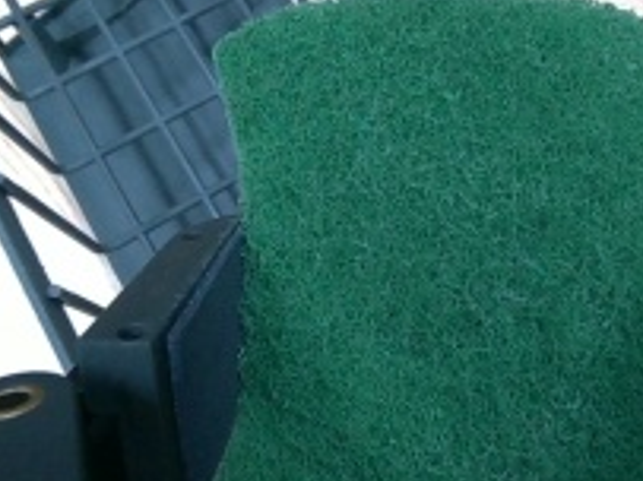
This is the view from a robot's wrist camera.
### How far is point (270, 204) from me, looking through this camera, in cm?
8.3 cm

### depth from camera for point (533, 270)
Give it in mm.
76 mm

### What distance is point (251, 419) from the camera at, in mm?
81 mm

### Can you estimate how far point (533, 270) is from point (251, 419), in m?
0.037 m

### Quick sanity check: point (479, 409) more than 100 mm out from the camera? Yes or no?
no

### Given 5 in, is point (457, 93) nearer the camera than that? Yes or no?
yes

